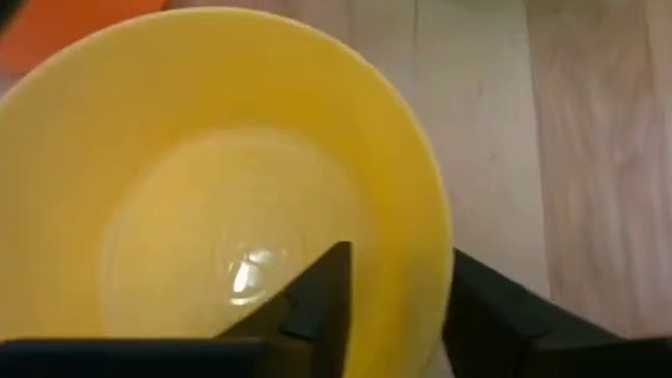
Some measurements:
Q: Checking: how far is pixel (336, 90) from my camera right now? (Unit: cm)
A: 10 cm, roughly.
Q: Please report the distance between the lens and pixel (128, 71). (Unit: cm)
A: 11 cm.
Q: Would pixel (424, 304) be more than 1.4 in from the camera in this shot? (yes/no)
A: yes
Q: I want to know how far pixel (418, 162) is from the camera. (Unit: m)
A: Somewhere near 0.09 m.
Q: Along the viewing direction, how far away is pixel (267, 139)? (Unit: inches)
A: I'd estimate 5 in.
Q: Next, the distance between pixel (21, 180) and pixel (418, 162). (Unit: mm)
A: Estimated: 100 mm.
